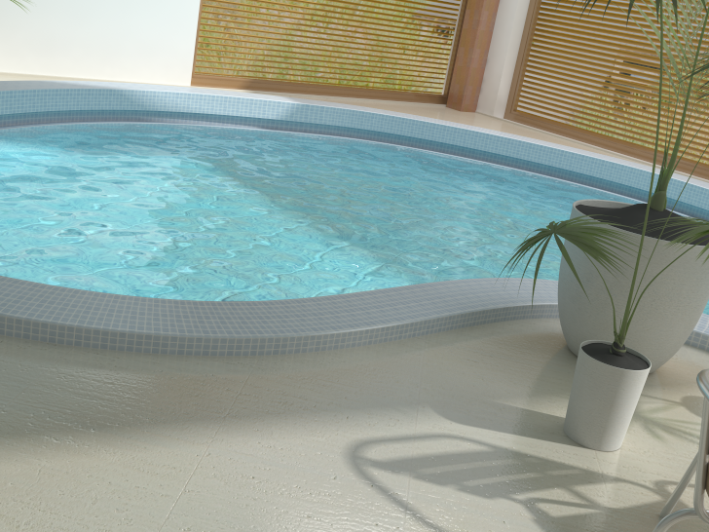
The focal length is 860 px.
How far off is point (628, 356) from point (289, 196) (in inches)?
161

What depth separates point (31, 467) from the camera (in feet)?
7.76

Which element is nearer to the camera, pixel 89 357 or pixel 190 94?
pixel 89 357

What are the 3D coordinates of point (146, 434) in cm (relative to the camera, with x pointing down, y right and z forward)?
(51, -63, 263)

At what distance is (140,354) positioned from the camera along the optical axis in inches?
123

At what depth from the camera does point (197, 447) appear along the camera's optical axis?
2.61m

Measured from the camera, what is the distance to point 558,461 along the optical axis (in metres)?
2.92

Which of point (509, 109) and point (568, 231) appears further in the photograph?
point (509, 109)

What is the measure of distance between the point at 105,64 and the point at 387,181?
10.9 ft

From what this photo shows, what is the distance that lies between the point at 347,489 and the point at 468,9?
33.2 feet

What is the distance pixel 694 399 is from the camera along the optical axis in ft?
12.0

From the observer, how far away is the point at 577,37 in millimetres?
11257

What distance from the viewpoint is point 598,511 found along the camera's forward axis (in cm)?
267

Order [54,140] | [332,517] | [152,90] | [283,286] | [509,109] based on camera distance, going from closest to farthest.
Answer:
[332,517] → [283,286] → [54,140] → [152,90] → [509,109]

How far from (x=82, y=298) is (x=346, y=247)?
104 inches

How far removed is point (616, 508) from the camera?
2.71 metres

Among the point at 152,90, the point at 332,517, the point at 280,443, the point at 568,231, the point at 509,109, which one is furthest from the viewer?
the point at 509,109

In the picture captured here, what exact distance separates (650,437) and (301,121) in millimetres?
6880

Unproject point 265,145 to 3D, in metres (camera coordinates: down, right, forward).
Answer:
(-1.20, -0.89, 8.57)

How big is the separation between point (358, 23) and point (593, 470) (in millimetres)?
14768

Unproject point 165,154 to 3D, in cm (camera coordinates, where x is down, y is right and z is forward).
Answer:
(-96, -164, 744)

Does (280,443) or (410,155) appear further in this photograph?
(410,155)

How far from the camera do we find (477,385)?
3.39m
